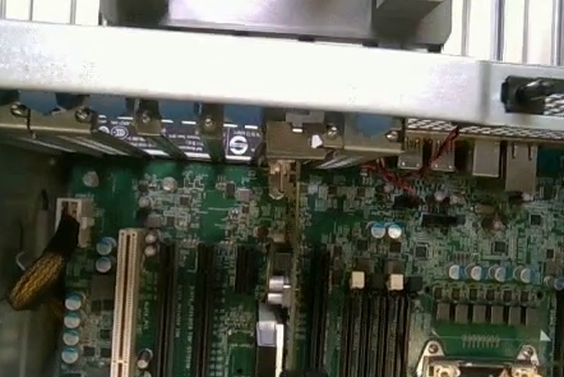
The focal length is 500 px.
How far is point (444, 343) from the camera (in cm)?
28.0
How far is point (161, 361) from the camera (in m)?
0.27
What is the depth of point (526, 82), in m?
0.13
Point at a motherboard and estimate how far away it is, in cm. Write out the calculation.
Pixel: (416, 292)
Edges: (66, 306), (555, 306)
Span in pixels = 555 - 66 = 489 px
Actual span ≈ 27.1 cm
Distance = focal length · actual span / span in pixels = 500 · 27.1 / 489 = 27.7 cm
